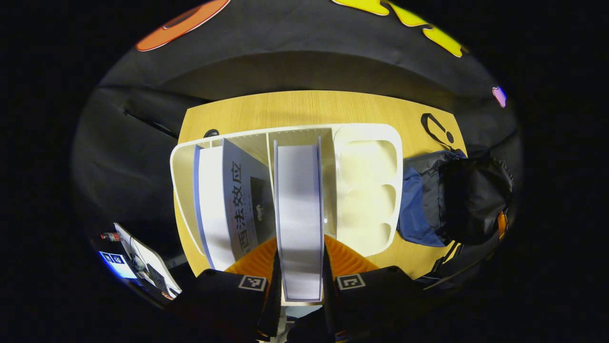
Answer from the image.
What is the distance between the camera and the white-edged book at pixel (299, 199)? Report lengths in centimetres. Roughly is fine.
around 12 cm

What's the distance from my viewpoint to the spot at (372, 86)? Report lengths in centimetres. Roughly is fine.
around 35 cm

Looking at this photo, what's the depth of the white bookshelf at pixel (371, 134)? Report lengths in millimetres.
around 171 mm

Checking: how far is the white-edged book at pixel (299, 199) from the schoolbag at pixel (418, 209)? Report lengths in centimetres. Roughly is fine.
around 38 cm

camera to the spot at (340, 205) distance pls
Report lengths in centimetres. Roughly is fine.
around 18 cm

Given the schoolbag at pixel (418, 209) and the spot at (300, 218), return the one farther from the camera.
the schoolbag at pixel (418, 209)

